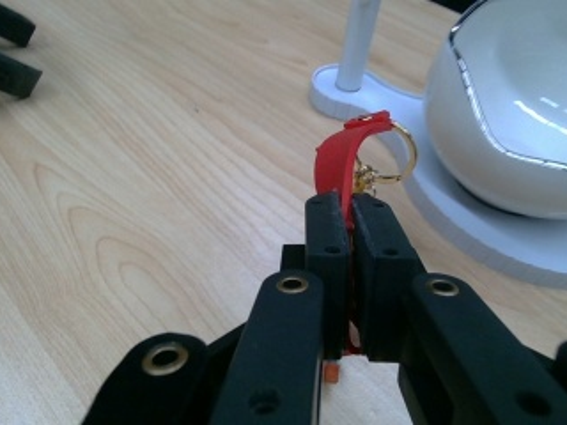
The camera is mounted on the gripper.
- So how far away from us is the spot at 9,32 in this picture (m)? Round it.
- 0.31 m
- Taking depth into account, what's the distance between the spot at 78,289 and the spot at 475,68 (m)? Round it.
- 0.27 m
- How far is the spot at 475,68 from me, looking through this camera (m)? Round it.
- 0.24 m
